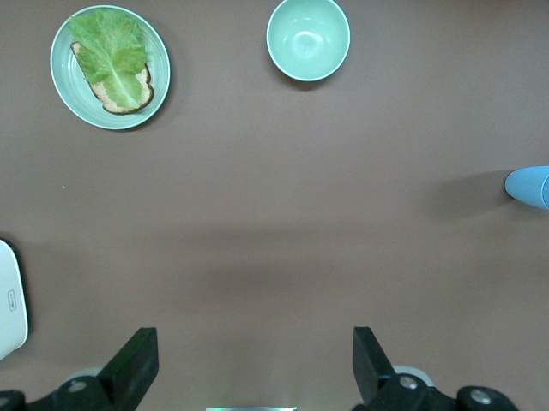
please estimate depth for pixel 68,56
56.3 centimetres.

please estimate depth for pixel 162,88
57.6 centimetres.

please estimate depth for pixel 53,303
65.6 centimetres.

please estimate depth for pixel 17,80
58.1 centimetres.

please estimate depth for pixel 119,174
61.4 centimetres.

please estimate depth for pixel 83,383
10.5 centimetres.

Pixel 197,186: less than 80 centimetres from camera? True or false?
True.

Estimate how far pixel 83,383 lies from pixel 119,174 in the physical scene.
57.1 centimetres.

